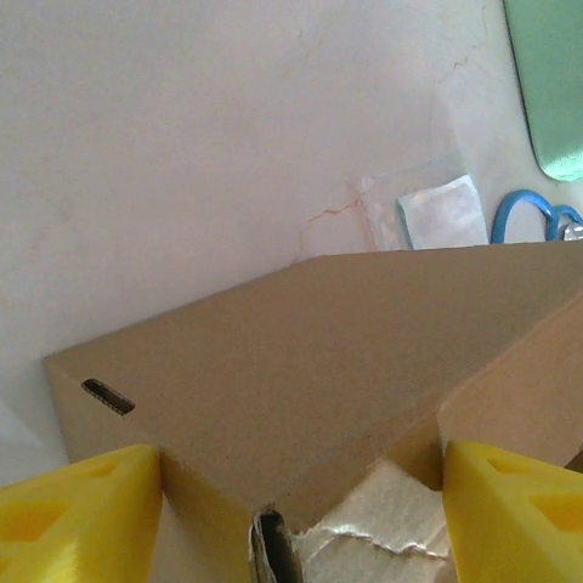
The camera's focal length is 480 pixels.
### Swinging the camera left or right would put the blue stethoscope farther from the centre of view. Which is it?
left

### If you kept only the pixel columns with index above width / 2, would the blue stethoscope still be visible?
yes

